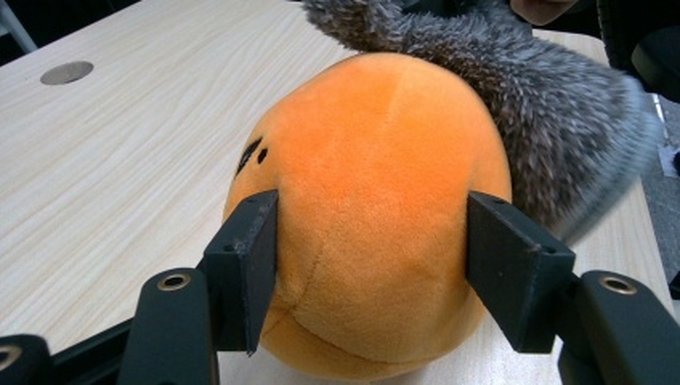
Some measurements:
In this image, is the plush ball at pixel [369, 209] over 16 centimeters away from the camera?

No

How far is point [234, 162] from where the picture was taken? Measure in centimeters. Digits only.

25.7

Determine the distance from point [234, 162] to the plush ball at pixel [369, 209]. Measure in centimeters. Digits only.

19.7

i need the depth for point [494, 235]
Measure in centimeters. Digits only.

7.8

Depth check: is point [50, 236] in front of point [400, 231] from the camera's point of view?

No

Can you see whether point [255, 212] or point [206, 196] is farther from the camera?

point [206, 196]

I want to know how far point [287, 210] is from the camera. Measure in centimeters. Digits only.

8.5

